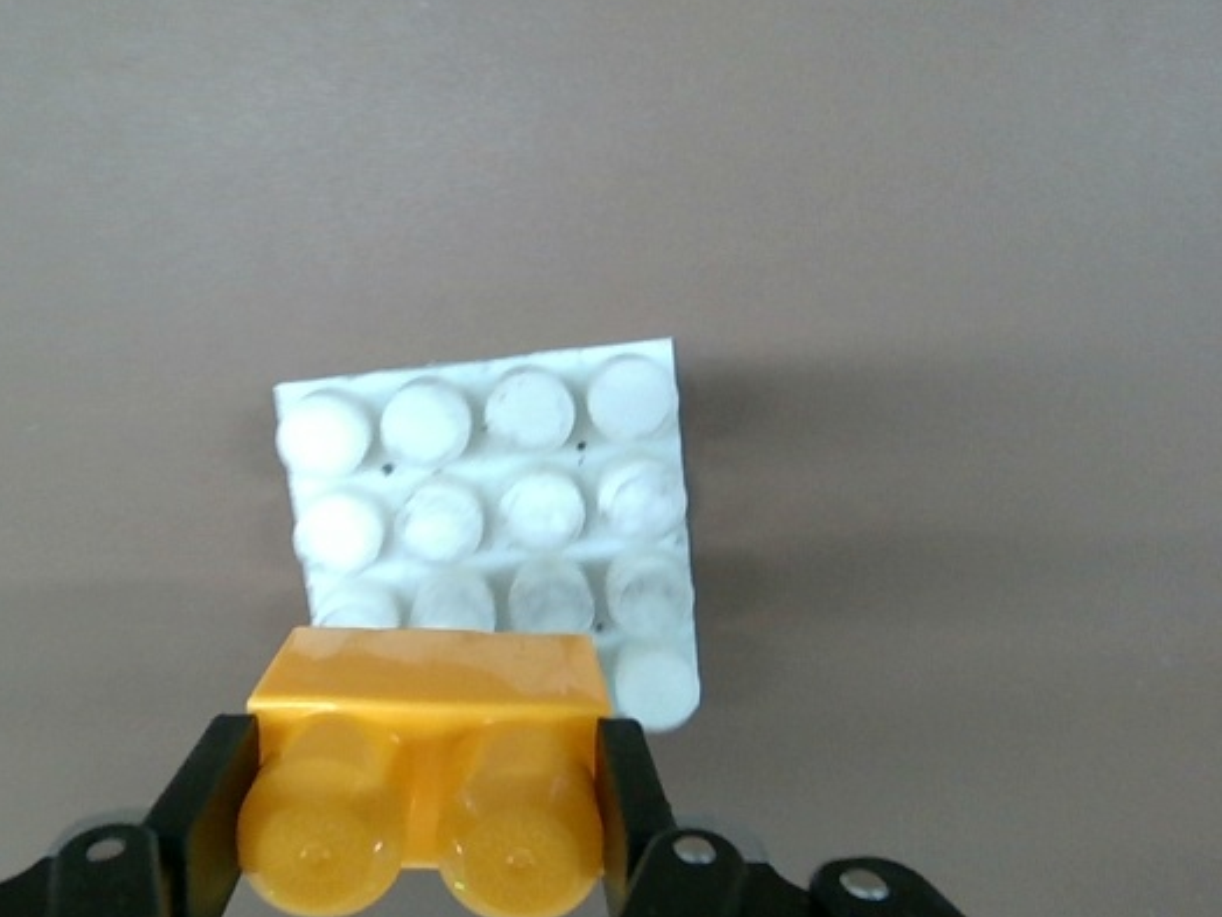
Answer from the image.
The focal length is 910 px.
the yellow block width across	2.1 in.
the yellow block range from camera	6.0 in.
